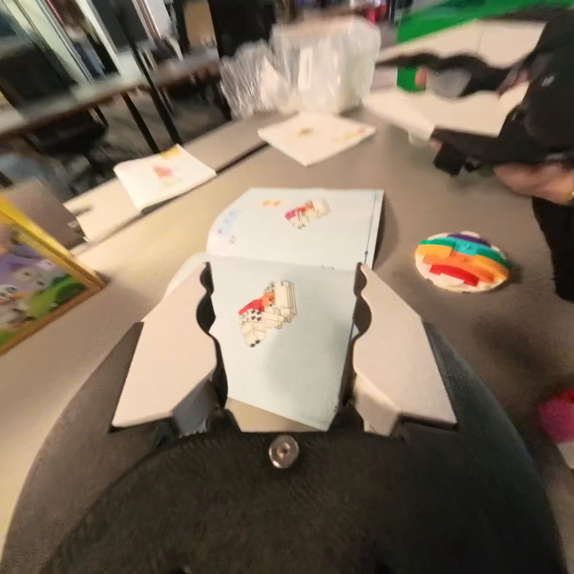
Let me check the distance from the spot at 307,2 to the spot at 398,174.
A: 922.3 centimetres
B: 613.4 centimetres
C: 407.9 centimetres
C: 407.9 centimetres
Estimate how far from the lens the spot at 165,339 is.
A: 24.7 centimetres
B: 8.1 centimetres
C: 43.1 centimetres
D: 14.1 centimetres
B: 8.1 centimetres
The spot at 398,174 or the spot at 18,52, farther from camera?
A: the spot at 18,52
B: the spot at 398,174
A: the spot at 18,52
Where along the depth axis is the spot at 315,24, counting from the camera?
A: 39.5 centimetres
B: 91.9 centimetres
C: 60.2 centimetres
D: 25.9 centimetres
A: 39.5 centimetres
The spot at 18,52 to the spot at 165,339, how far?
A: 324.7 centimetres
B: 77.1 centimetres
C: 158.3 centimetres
A: 324.7 centimetres
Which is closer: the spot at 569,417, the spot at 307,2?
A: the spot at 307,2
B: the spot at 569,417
B: the spot at 569,417
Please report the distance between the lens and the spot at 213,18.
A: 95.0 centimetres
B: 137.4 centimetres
B: 137.4 centimetres
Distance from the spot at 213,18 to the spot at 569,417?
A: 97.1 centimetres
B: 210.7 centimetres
B: 210.7 centimetres
